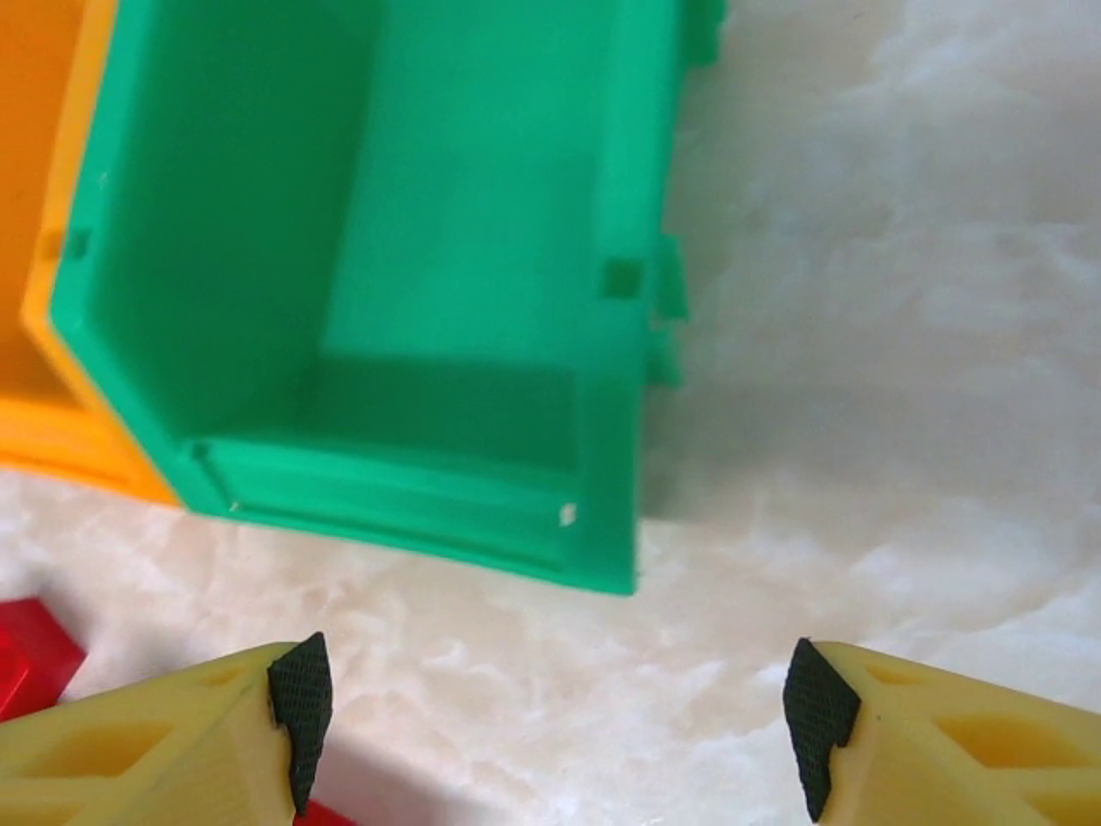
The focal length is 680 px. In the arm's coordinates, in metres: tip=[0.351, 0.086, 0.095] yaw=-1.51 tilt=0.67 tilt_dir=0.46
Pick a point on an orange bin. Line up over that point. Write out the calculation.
Orange bin: at (59, 429)
Going straight down, the gripper lands at: (653, 607)
Gap right in the picture ≈ -0.154 m
Gap up in the picture ≈ 0.048 m
Picture right, in the arm's axes = (cos(yaw), sin(yaw)) = (cos(-1.51), sin(-1.51)) = (0.061, -0.998)
Picture up, in the arm's axes = (-sin(yaw), cos(yaw)) = (0.998, 0.061)
Move = gap right × picture right + gap up × picture up = -0.154 × (0.061, -0.998) + 0.048 × (0.998, 0.061) = (0.039, 0.157) m
New position = tip + move = (0.351, 0.086) + (0.039, 0.157) = (0.390, 0.243) m
Distance to move = √(0.039² + 0.157²) = 0.162 m
Already lined up (within 0.02 m)? 0.162 ≥ 0.02, so no
